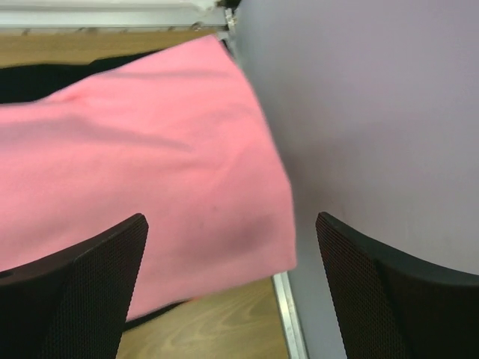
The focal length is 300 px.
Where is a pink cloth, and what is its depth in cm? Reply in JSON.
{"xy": [162, 137], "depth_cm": 21.5}
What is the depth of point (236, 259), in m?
0.213
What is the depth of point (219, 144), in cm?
21.9
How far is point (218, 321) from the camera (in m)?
0.279
